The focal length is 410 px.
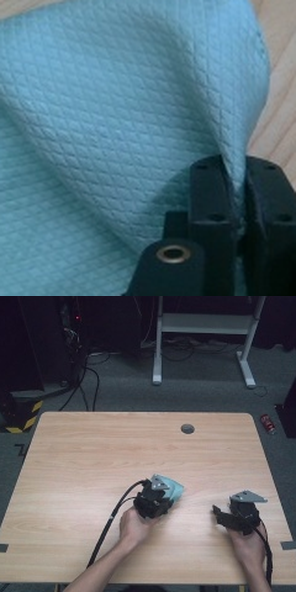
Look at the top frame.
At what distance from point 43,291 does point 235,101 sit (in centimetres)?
6.6

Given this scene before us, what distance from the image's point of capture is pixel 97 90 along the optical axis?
0.11 m

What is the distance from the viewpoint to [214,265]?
0.07 metres

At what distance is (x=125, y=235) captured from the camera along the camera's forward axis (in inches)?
4.04

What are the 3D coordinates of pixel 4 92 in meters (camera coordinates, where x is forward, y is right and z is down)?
(0.104, -0.035, -0.014)

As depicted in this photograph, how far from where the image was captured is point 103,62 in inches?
4.25

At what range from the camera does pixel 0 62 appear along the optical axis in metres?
0.10

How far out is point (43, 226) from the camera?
0.356 ft

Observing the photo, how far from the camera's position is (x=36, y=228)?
0.354ft

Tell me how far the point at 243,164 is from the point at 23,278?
0.06 metres

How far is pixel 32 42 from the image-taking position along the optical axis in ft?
0.35

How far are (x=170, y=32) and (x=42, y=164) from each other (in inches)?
1.97

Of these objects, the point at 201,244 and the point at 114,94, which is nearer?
the point at 201,244

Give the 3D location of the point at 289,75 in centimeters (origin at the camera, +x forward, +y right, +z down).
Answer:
(16.0, 5.7, -2.9)

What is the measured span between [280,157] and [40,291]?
0.09 metres

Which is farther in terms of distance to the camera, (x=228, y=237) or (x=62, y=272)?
(x=62, y=272)

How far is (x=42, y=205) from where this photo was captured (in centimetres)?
11.2

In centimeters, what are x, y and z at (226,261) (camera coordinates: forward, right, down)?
(7.4, 1.5, 2.2)

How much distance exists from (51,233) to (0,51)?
0.05m

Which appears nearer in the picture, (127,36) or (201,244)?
(201,244)

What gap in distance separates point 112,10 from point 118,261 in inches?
2.57
